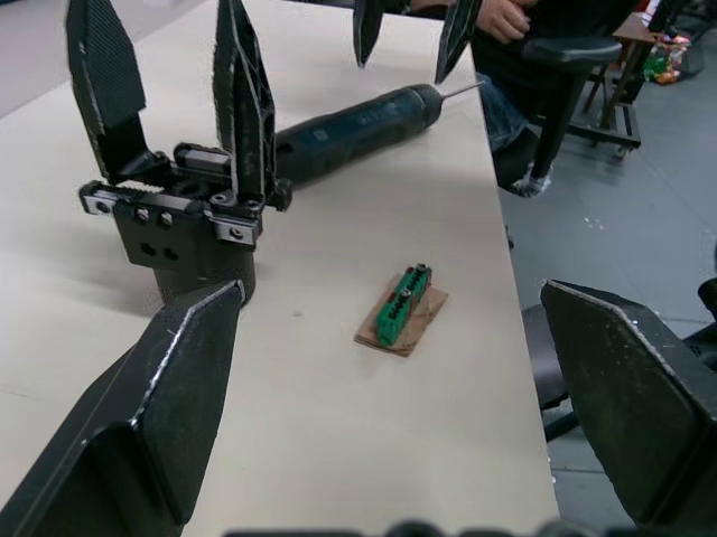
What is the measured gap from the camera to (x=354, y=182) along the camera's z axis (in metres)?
0.311

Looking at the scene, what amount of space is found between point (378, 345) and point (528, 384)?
7.2cm

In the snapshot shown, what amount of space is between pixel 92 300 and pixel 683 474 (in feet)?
0.766

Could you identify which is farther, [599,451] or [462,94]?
[462,94]

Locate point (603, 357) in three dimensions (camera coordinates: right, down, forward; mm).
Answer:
(44, 16, 77)

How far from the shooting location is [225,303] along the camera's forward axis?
9.0 cm

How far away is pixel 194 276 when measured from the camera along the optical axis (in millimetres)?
184

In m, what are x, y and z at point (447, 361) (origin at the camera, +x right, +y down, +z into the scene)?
(0.043, 0.045, 0.210)

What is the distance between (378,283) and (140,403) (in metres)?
0.190

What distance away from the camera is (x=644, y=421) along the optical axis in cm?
6.7

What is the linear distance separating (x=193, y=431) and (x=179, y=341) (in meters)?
0.015

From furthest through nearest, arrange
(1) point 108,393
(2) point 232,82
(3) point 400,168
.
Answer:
(3) point 400,168 → (2) point 232,82 → (1) point 108,393

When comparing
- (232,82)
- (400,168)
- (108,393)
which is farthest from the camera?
(400,168)

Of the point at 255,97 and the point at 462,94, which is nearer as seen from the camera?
the point at 255,97

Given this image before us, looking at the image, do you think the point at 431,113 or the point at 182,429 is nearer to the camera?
the point at 182,429

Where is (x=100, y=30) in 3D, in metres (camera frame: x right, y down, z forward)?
(-0.089, -0.082, 0.151)

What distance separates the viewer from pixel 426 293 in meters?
0.235

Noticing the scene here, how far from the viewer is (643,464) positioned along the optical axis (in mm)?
67

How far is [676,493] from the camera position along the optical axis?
62 millimetres

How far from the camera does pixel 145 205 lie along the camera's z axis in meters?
0.170

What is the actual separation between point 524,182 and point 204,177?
0.897m

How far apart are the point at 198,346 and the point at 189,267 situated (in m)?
0.115

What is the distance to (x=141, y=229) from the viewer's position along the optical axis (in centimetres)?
17.3
